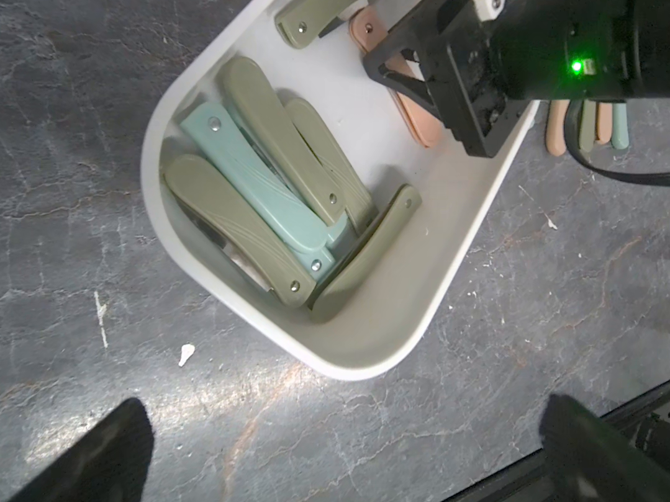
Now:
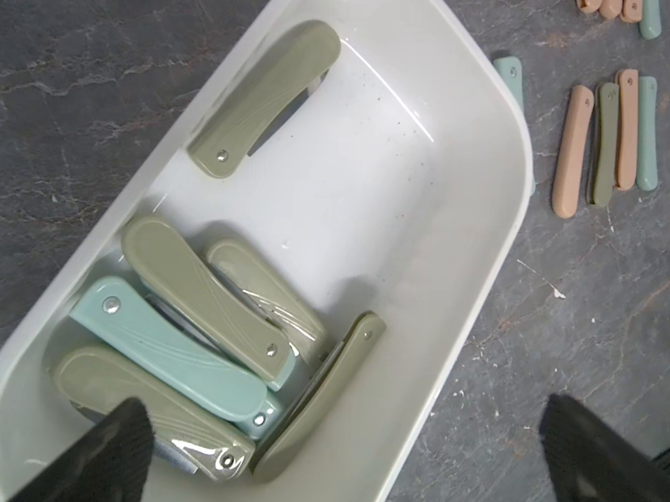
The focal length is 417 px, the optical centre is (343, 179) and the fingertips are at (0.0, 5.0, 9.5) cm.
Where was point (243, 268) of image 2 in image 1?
[312, 126]
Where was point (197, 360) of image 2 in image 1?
[277, 189]
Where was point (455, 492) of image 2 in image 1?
[468, 386]
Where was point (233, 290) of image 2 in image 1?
[305, 139]
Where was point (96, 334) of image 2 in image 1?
[200, 145]
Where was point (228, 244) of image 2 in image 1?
[301, 103]
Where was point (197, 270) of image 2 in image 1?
[279, 112]
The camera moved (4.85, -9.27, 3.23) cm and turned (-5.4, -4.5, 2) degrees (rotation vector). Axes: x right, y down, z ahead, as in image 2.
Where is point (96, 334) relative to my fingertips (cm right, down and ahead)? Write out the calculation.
Same point in image 1: (200, 145)
Lens distortion: small
Without the rotation = (200, 145) rotated by (5.4, 4.5, -2) degrees = (233, 111)
Parallax in y = 111 - 334 = -223 px
Pixels from centre = 111 - 179 = -68 px
Depth = (focal length * move down - pixels from centre * move ahead) / parallax = (417 * (-9.27) - (-68) * 3.23) / (-223) = (-3865.59 - (-219.64)) / (-223) = -3645.95 / (-223) = 16.3 cm
Right of the camera ≈ -9.6 cm
Down from the camera ≈ 5.7 cm
Offset = (right, down, depth) - fingertips = (-9.6, 5.7, 16.3) - (0.0, 5.0, 9.5) = (-9.6, 0.7, 6.8) cm
Between the fingers? no
